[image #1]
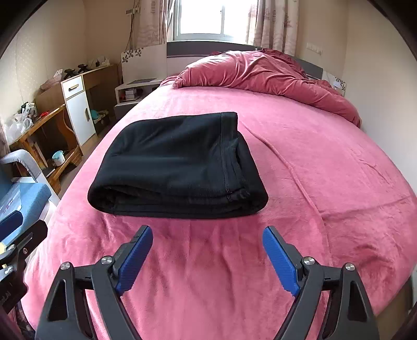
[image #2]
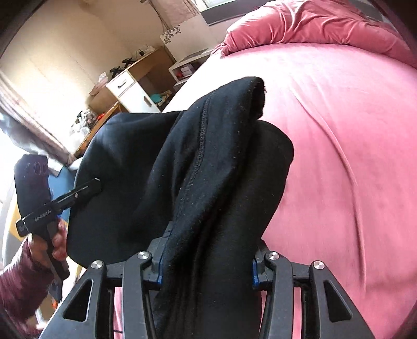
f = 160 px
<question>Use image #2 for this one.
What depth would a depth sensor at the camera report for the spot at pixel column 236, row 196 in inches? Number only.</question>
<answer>3.4</answer>
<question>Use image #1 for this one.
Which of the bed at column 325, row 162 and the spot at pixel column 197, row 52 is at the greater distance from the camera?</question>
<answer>spot at pixel column 197, row 52</answer>
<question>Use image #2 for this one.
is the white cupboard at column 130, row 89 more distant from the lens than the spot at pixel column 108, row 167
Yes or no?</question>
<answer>yes</answer>
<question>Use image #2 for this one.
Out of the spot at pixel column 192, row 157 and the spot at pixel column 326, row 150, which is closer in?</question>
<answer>spot at pixel column 192, row 157</answer>
